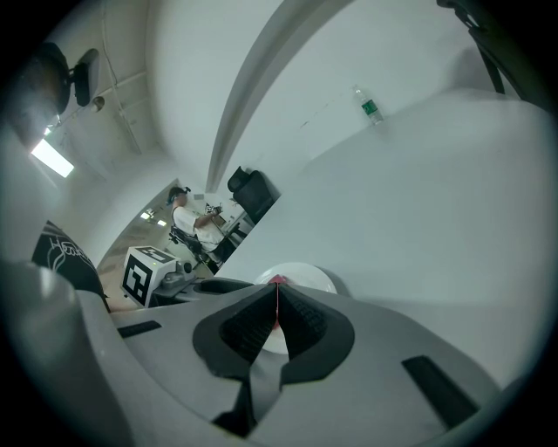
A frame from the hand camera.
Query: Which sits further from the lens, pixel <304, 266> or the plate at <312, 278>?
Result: pixel <304, 266>
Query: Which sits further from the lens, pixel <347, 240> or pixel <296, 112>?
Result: pixel <296, 112>
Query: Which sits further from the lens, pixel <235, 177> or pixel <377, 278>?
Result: pixel <235, 177>
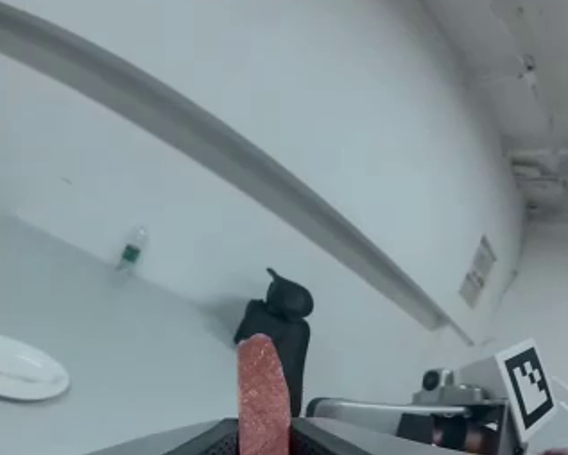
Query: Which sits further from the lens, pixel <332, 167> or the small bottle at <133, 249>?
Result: pixel <332, 167>
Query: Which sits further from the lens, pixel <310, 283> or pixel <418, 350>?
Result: pixel <418, 350>
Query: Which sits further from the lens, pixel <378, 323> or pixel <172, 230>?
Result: pixel <378, 323>
